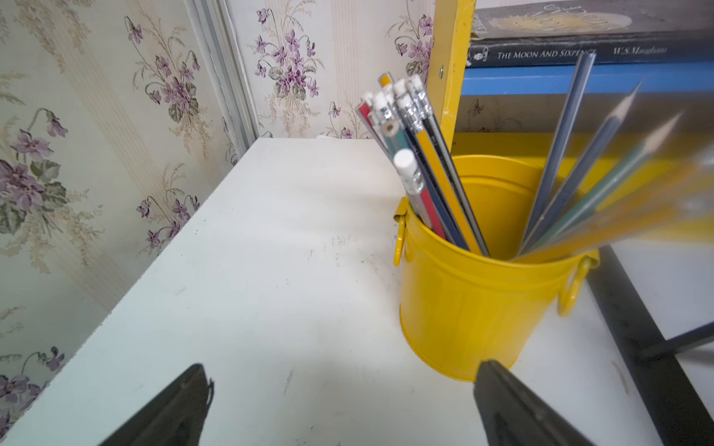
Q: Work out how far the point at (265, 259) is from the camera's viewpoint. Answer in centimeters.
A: Somewhere near 28.9cm.
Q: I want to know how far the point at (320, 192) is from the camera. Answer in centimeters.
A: About 37.0cm from the camera.
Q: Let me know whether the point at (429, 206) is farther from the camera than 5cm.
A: yes
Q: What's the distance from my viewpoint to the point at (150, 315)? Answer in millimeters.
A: 247mm, roughly.
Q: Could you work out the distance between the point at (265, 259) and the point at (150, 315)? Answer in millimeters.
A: Estimated: 111mm.
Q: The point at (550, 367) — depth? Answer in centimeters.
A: 20.2cm, roughly.
